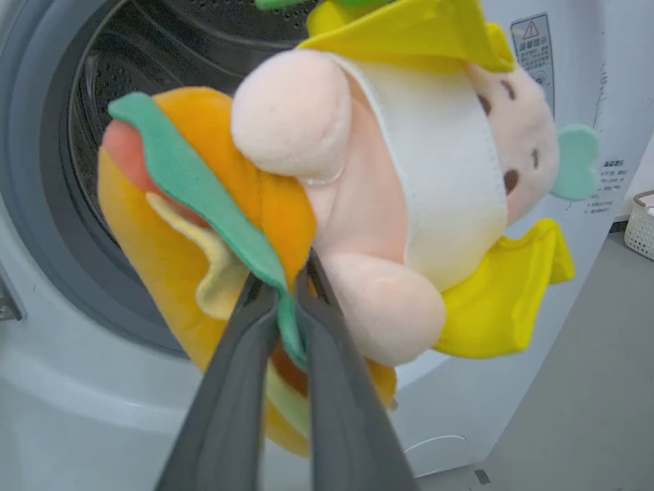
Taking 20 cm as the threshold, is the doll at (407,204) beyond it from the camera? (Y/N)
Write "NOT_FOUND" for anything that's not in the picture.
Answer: N.
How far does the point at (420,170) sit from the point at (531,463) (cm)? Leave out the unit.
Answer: 65.5
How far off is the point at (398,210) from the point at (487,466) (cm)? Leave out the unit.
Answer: 61.8
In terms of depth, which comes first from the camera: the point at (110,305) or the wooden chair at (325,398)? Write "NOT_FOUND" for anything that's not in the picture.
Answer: NOT_FOUND
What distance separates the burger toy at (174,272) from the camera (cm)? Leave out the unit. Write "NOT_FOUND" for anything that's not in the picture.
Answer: 10.3
